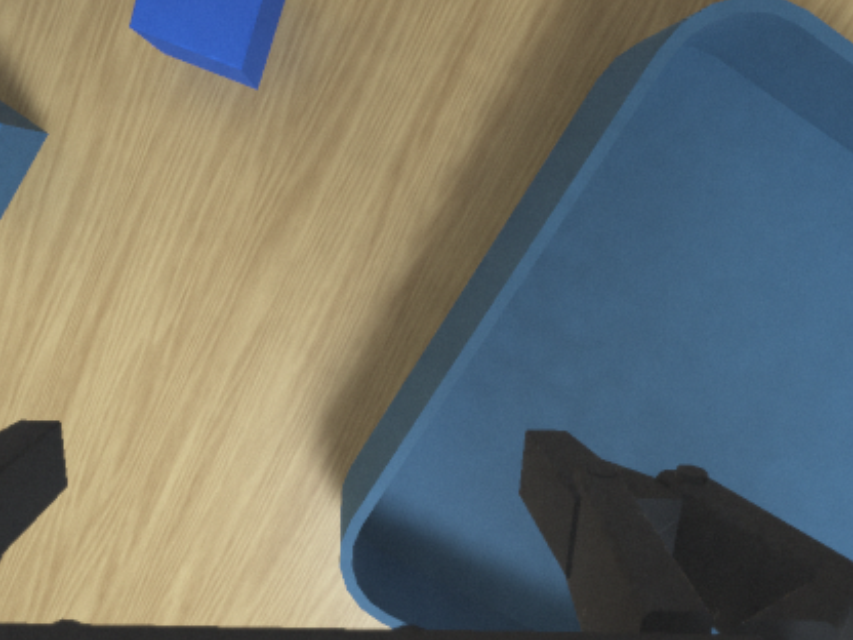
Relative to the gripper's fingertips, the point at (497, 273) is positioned 0.07 m right, 0.02 m up and 0.12 m forward.
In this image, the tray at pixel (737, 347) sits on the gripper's right.
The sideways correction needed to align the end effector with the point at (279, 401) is 0.02 m left.
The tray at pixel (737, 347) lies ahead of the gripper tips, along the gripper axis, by 0.14 m.
